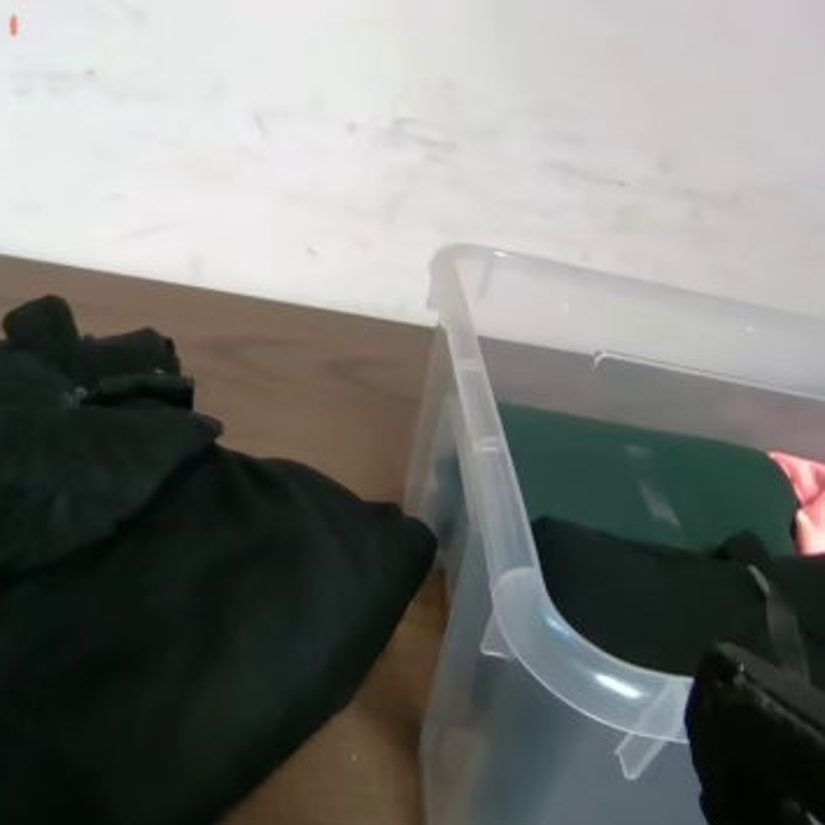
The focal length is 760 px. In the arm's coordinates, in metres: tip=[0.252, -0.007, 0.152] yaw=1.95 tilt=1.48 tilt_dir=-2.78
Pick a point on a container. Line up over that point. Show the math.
Container: pixel (553, 730)
Going straight down, the gripper lands: below the image
Offset right in the image ~ 0.072 m
Offset up in the image ~ 0.050 m
Image right, in the arm's axes = (cos(yaw), sin(yaw)) = (cos(1.95), sin(1.95)) = (-0.370, 0.929)
Image up, in the arm's axes = (-sin(yaw), cos(yaw)) = (-0.929, -0.370)
Move = offset right * image right + offset up * image up = 0.072 * (-0.370, 0.929) + 0.050 * (-0.929, -0.370) = (-0.073, 0.048) m
New position = tip + move = (0.252, -0.007) + (-0.073, 0.048) = (0.179, 0.041) m
Distance to move = sqrt((-0.073)**2 + 0.048**2) = 0.087 m
Already lined up (within 0.02 m)? 0.087 >= 0.02, so no
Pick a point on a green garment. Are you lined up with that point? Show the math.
Green garment: pixel (663, 488)
Going straight down, the gripper lands: below the image
Offset right in the image ~ 0.179 m
Offset up in the image ~ 0.210 m
Image right, in the arm's axes = (cos(yaw), sin(yaw)) = (cos(1.95), sin(1.95)) = (-0.370, 0.929)
Image up, in the arm's axes = (-sin(yaw), cos(yaw)) = (-0.929, -0.370)
Move = offset right * image right + offset up * image up = 0.179 * (-0.370, 0.929) + 0.210 * (-0.929, -0.370) = (-0.261, 0.089) m
New position = tip + move = (0.252, -0.007) + (-0.261, 0.089) = (-0.009, 0.082) m
Distance to move = sqrt((-0.261)**2 + 0.089**2) = 0.276 m
Lined up (within 0.02 m)? 0.276 >= 0.02, so no
